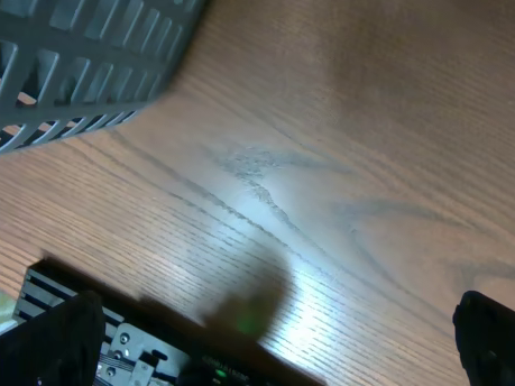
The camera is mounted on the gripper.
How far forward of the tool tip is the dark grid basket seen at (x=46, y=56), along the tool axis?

Looking down the gripper's axis, the fingertips are behind the dark grid basket by 9.0 cm.

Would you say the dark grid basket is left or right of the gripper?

To line up with the dark grid basket, the gripper must shift left.

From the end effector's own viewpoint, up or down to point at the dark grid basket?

As shown by the wrist cam, the gripper reaches the dark grid basket in aim by moving up.

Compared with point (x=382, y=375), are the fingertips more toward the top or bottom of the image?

The fingertips are closer to the top edge than point (x=382, y=375).

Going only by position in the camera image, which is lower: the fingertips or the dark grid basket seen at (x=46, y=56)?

In the camera image, the fingertips appear lower than the dark grid basket seen at (x=46, y=56).

